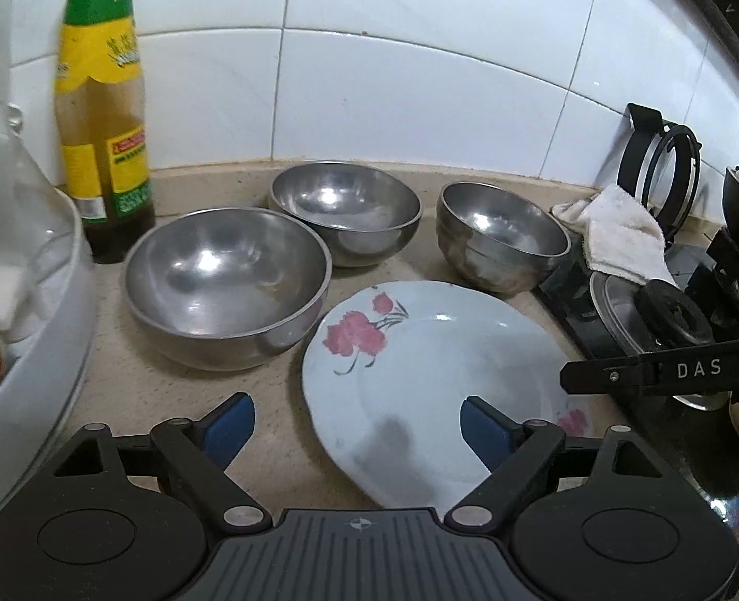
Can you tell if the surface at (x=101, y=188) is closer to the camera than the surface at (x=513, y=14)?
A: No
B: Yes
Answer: B: Yes
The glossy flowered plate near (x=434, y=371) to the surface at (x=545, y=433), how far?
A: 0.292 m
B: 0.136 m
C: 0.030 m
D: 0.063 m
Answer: B: 0.136 m
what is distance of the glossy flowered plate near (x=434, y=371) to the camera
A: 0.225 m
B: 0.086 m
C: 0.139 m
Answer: A: 0.225 m
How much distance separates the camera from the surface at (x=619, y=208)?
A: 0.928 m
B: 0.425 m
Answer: B: 0.425 m
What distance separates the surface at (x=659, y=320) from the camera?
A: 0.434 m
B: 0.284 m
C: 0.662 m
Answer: B: 0.284 m
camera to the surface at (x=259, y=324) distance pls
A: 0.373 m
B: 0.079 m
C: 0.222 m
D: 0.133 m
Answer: C: 0.222 m
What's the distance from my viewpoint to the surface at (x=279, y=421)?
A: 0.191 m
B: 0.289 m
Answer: A: 0.191 m
